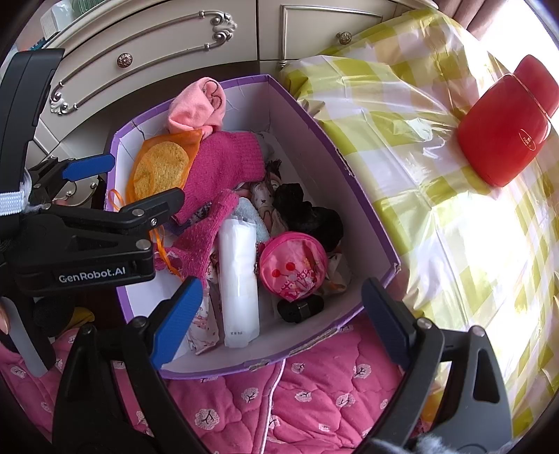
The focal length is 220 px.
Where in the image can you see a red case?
(500, 129)

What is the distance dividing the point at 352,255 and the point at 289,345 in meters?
0.13

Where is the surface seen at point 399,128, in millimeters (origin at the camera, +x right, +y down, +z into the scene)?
(154, -117, 235)

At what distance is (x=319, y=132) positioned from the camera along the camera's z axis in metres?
0.22

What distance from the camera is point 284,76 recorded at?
25.1 centimetres

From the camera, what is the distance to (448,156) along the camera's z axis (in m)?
0.23

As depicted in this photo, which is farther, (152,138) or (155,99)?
(155,99)

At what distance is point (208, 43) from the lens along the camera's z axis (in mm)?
248

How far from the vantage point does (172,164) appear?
0.717 ft

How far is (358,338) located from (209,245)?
7.19 inches

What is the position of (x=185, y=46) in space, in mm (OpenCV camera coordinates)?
(-159, -279, 240)

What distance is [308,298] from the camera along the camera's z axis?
0.704 feet

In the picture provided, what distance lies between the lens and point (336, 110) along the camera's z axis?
232 millimetres

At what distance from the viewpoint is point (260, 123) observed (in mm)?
336

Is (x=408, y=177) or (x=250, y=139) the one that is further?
(x=250, y=139)

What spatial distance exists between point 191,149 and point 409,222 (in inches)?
9.52

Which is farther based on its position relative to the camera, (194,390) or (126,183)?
(126,183)

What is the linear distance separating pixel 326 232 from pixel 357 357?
0.465 feet
